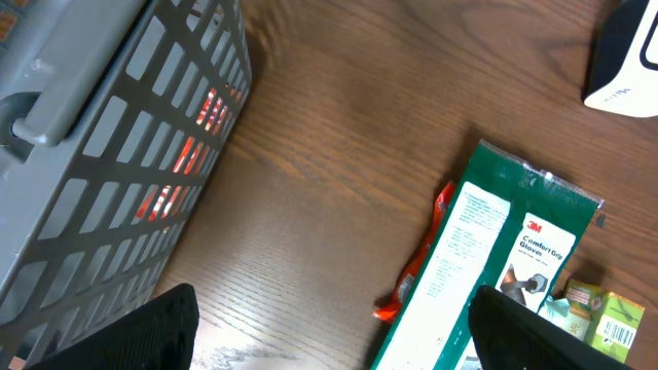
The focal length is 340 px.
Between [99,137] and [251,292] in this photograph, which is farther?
[251,292]

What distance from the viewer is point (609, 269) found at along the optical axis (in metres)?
0.380

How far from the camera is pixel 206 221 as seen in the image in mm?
363

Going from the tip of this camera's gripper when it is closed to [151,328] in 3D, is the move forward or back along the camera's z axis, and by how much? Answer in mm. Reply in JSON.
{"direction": "back", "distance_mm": 22}

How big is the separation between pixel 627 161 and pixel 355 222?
0.330 meters

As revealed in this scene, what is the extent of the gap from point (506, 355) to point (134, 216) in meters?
0.197

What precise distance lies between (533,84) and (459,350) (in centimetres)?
30.9

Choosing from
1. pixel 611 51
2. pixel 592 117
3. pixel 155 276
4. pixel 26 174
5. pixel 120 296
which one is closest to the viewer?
pixel 26 174

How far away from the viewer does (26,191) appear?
0.112m

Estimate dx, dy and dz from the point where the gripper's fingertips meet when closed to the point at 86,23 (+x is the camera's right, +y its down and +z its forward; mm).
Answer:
(-78, -86, 11)

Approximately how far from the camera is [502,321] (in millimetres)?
79

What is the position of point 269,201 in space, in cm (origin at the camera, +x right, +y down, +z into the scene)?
(-6.7, 1.9, 36.7)

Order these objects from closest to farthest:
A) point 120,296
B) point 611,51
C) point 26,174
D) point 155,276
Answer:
1. point 26,174
2. point 120,296
3. point 155,276
4. point 611,51

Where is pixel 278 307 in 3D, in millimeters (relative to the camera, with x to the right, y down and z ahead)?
(-58, 133, 361)

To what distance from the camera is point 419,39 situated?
38.6 centimetres

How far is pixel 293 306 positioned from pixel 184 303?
0.952 feet

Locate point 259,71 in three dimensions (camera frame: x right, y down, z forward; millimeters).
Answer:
(-81, -128, 375)

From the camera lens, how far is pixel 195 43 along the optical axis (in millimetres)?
172

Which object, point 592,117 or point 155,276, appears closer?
point 155,276

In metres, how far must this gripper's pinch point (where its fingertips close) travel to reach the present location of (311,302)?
0.285

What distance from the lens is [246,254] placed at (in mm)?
363

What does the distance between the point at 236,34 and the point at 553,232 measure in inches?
13.37

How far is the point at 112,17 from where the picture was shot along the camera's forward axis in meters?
0.109

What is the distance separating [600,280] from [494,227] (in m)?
0.174

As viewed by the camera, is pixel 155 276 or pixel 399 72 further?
pixel 399 72

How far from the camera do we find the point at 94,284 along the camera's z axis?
7.28 inches

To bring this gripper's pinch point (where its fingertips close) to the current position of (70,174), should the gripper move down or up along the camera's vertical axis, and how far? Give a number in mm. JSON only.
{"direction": "up", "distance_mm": 38}
